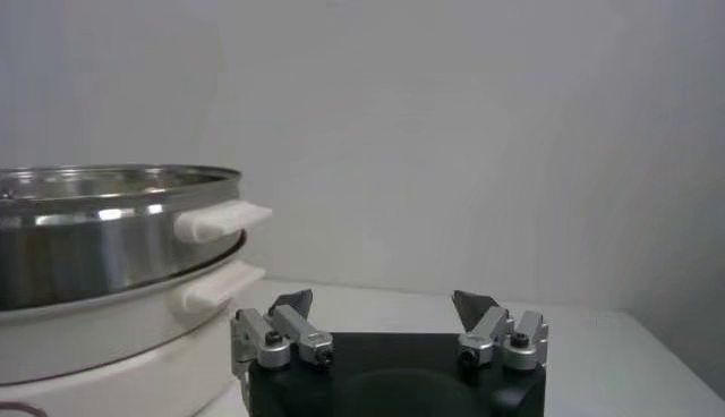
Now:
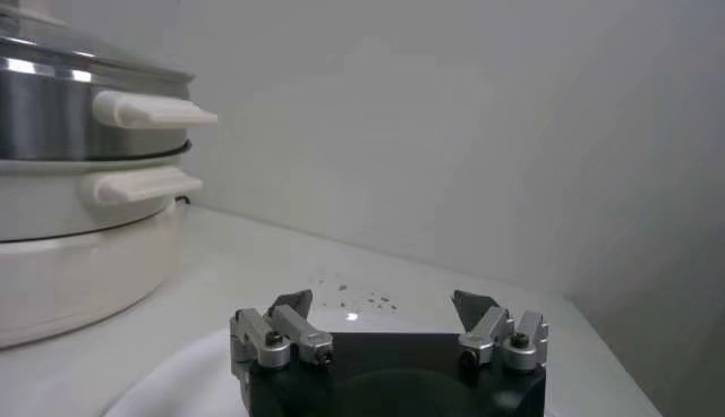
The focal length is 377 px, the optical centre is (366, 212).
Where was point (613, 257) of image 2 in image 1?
[661, 263]
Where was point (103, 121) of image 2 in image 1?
[184, 240]
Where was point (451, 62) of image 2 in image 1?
[463, 107]
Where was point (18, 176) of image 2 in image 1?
[124, 303]
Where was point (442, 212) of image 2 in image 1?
[481, 246]
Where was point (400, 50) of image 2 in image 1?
[413, 104]
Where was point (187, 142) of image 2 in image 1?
[243, 233]
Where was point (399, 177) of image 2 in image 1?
[433, 220]
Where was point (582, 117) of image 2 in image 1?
[600, 135]
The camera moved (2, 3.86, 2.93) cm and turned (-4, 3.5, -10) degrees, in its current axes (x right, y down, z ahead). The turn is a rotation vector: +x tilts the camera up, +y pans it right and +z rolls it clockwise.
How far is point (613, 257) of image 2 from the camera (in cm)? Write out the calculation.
Match in image 1: (661, 263)
Lens distortion: small
Corrected for the turn = (661, 263) rotated by (4, -3.5, 10) degrees = (612, 281)
Shift in y = 281 - 257 = 24 px
Pixels from centre = 281 - 212 = 69 px
Depth = (focal length · move down - pixels from centre · move ahead) / shift = (377 · 3.86 - 69 · 2.93) / 24 = (1455.22 - 202.17) / 24 = 1253.05 / 24 = 52.2 cm
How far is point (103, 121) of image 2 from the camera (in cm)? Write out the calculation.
Match in image 1: (184, 240)
Lens distortion: small
Corrected for the turn = (184, 240) rotated by (4, -3.5, 10) degrees = (155, 179)
Shift in y = 179 - 121 = 58 px
Pixels from centre = 179 - 212 = -33 px
Depth = (focal length · move down - pixels from centre · move ahead) / shift = (377 · 3.86 - (-33) · 2.93) / 58 = (1455.22 - (-96.69)) / 58 = 1551.91 / 58 = 26.8 cm
